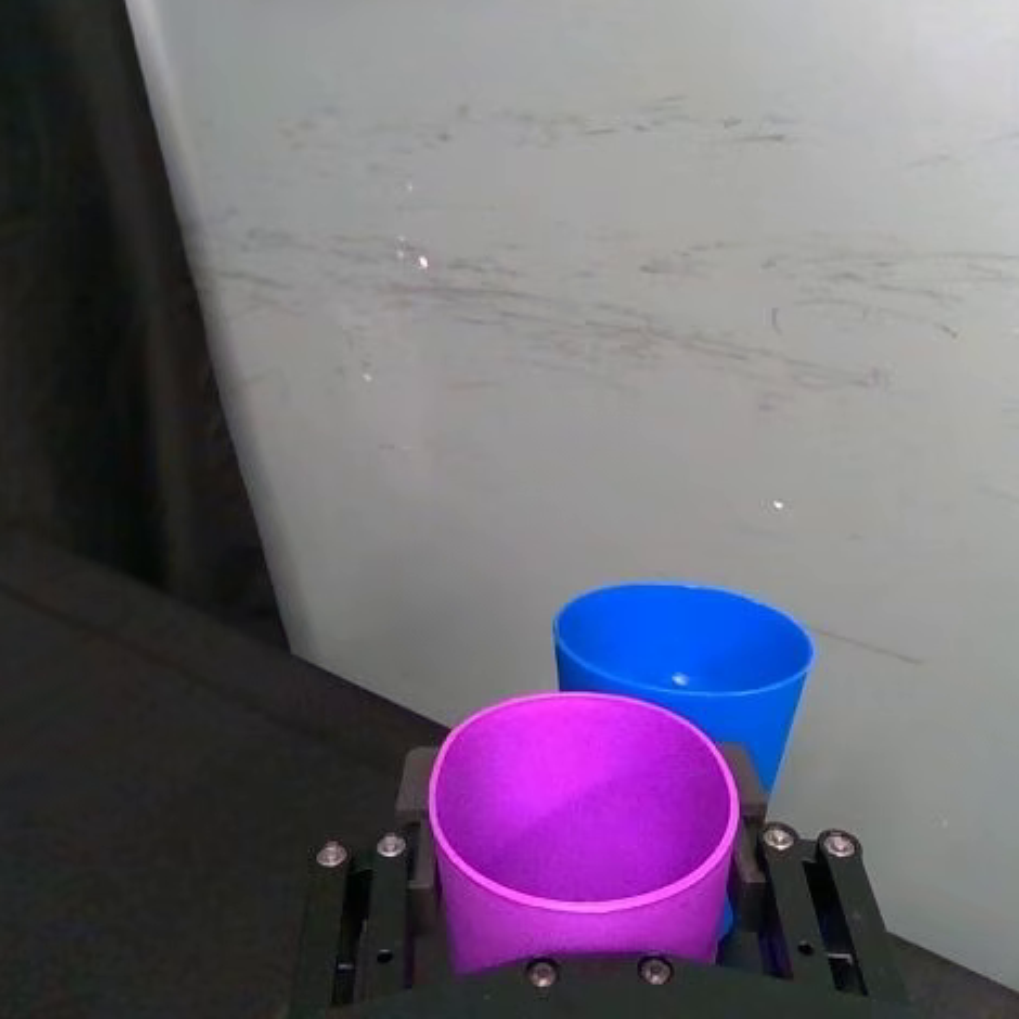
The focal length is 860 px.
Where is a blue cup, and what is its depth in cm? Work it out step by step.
Location: (642, 638)
Opposite edges: (571, 601), (793, 710)
Span in the image = sqrt((793 - 571)^2 + (710 - 601)^2) = 247 px
Actual span: about 6.6 cm
Distance = focal length * actual span / span in the image = 860 * 6.6 / 247 = 23.0 cm
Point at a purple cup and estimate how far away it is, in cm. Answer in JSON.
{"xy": [582, 807], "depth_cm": 16.8}
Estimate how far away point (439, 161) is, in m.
0.665
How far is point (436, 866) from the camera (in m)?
0.139
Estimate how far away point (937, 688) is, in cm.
57.0
